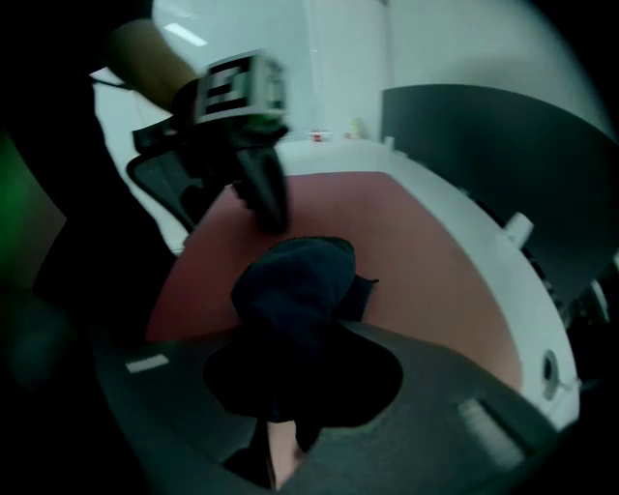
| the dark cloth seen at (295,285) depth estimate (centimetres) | 9.1 |
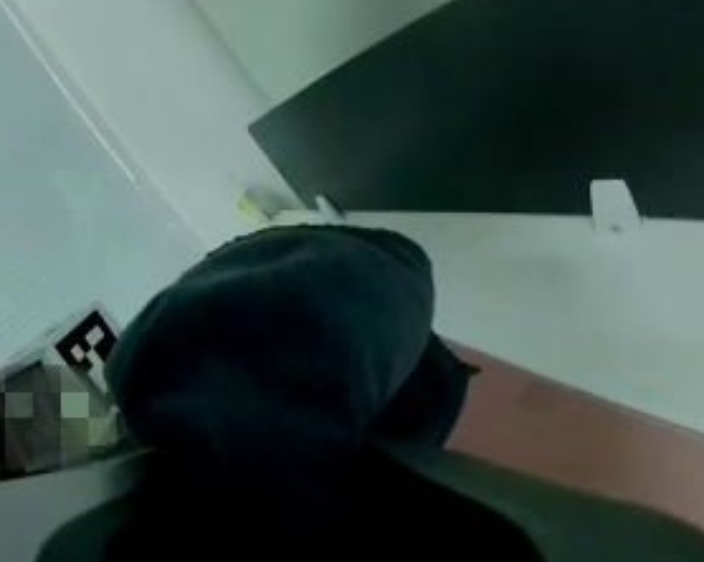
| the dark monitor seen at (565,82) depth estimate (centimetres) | 26.1 |
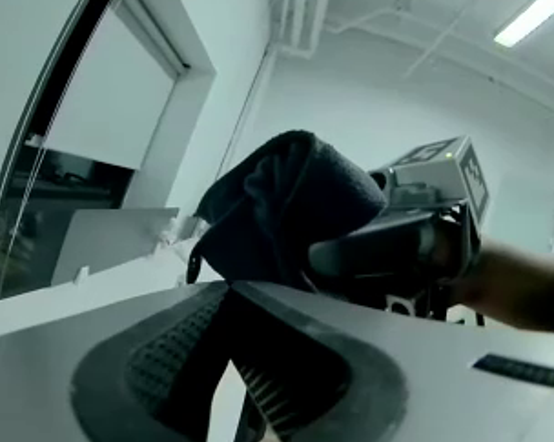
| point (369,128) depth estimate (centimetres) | 274.2 |
